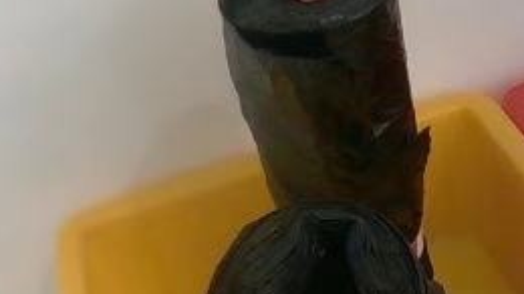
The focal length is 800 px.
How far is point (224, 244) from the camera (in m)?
0.324
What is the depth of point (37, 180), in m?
0.307
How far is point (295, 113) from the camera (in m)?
0.202
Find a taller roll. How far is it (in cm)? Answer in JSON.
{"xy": [313, 15], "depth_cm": 19.5}
